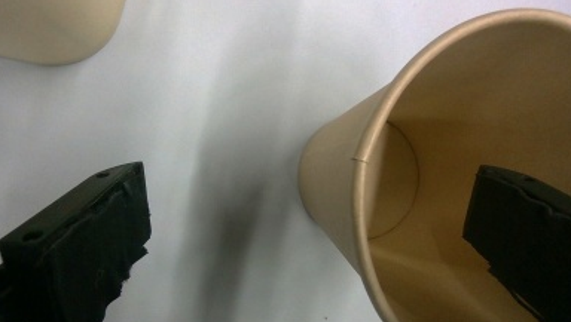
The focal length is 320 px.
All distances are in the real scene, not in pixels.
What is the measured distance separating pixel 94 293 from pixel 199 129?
0.255 ft

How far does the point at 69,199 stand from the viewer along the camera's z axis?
6.4cm

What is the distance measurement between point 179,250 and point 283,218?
0.144 ft

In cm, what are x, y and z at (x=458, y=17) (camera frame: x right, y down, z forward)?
(8.1, -6.8, 15.4)

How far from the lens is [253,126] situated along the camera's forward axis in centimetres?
13.4

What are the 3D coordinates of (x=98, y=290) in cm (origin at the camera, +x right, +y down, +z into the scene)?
(-3.8, 2.6, 6.3)

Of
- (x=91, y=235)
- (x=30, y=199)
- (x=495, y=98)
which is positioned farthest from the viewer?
(x=30, y=199)

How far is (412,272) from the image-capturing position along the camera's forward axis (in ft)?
0.359

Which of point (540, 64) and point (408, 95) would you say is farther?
point (408, 95)

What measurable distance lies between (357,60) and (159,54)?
83 millimetres

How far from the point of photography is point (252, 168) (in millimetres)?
134

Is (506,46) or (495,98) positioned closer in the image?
(506,46)

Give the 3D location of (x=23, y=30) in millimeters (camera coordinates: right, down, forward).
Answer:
(-72, -36, 86)

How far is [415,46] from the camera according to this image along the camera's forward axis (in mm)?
149

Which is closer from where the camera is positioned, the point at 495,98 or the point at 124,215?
the point at 124,215

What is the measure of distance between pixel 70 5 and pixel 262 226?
9.9cm

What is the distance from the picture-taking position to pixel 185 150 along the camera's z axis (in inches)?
5.04

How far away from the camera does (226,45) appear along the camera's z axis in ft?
0.430

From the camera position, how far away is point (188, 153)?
128mm

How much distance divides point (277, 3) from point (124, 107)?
0.248ft

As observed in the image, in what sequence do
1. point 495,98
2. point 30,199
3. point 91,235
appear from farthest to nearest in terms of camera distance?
point 30,199 > point 495,98 > point 91,235

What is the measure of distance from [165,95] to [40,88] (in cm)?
4.5

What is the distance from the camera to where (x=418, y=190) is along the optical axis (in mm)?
143
